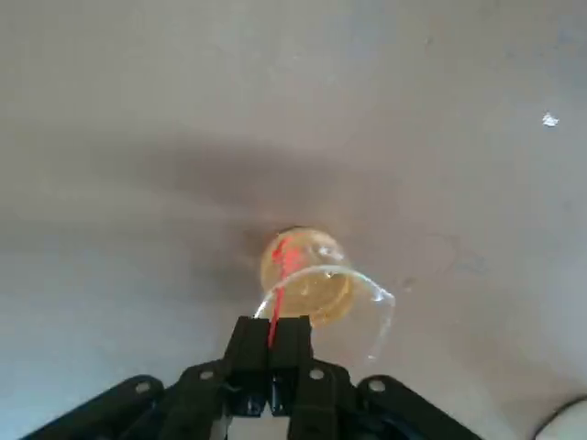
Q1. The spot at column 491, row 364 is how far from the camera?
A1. 36.6 centimetres

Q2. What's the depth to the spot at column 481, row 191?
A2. 29.6 centimetres

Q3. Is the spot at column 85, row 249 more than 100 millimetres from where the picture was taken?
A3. yes

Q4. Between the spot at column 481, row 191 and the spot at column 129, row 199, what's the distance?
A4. 28.0 centimetres

